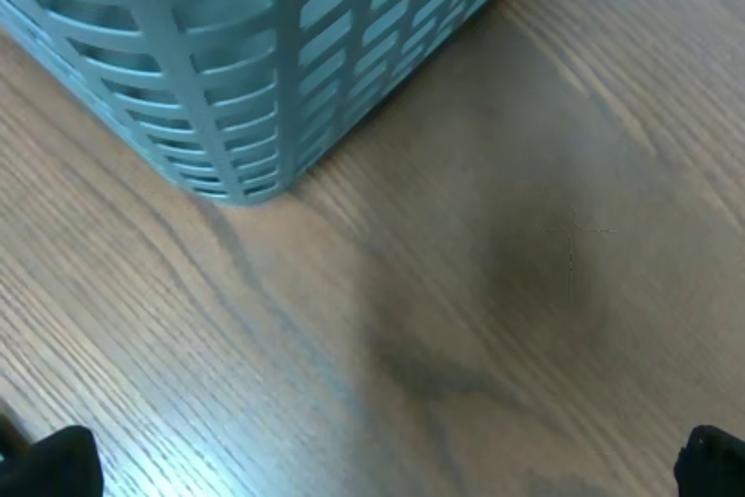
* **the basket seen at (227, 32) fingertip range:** 5 in.
